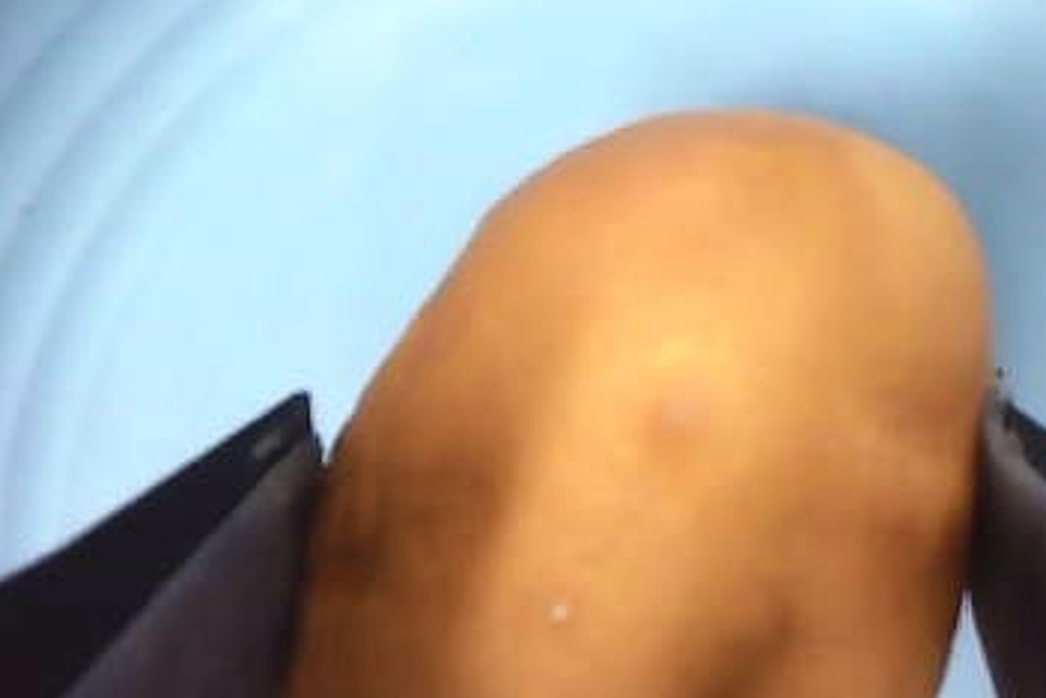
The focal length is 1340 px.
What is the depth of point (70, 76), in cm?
16.3
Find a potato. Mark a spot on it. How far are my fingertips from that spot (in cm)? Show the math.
Where the fingertips would meet: pixel (636, 431), depth ≈ 13.4 cm
Potato: pixel (645, 517), depth ≈ 9.5 cm
Ahead = object depth - fingertip depth = 9.5 - 13.4 = -3.9 cm
Right of the fingertips ≈ 0.1 cm
Down from the fingertips ≈ -0.2 cm
Distance = √(ahead² + right² + down²) = √((-3.9)² + 0.1² + (-0.2)²) = 3.9 cm
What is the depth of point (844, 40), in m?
0.171
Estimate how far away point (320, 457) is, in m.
0.126
